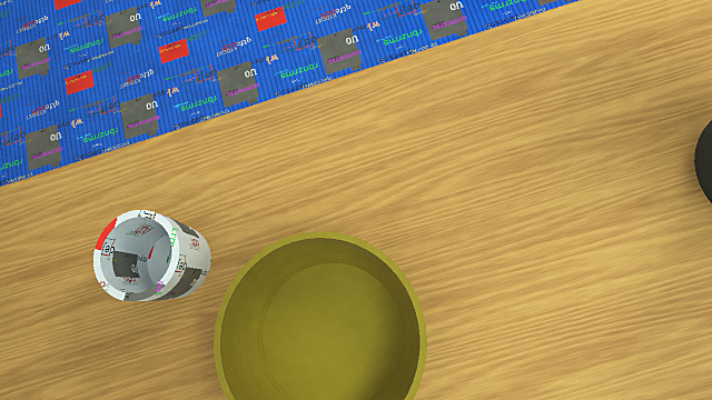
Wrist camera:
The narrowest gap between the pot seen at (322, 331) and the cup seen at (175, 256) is 35 millimetres.
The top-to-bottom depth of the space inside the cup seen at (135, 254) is 49 millimetres.
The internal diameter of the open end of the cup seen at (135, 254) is 47 millimetres.
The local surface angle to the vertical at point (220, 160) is 90°.
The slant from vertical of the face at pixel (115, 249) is 1°.
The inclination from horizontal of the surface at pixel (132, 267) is 87°.
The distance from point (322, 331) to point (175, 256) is 105 millimetres.
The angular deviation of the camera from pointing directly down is 14°.
